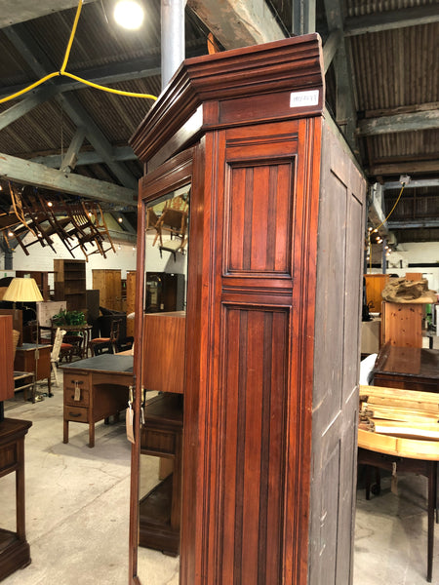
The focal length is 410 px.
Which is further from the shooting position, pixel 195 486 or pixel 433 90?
pixel 433 90

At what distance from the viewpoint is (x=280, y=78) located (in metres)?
1.06

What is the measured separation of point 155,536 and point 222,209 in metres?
1.28

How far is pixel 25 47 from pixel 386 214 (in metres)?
11.3

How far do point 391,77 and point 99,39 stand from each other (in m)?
4.05

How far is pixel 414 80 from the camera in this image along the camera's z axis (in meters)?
5.54

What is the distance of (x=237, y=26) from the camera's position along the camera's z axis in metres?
2.47

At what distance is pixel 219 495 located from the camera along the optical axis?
1.19m

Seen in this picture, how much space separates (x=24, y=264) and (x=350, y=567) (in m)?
13.1

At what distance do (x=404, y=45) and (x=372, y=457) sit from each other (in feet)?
16.4

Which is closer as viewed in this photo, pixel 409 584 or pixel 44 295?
pixel 409 584

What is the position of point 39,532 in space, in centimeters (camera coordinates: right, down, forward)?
(-125, 166, 282)

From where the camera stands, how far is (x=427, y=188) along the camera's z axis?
12.7m

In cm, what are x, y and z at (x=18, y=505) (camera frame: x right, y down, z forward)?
(-121, 128, 246)

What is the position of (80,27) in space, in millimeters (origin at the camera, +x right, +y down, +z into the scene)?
(-1911, -3641, 5609)

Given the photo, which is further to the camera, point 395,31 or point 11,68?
point 11,68

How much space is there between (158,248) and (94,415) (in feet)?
10.7

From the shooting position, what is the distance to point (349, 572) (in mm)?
1810

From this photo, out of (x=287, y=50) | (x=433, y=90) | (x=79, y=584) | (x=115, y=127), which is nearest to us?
(x=287, y=50)

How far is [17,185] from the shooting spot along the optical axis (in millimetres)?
7777

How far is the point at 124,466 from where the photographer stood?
387cm

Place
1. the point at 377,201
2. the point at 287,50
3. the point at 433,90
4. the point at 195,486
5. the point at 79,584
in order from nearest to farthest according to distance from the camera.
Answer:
the point at 287,50 < the point at 195,486 < the point at 79,584 < the point at 433,90 < the point at 377,201

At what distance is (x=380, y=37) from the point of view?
5.13 meters
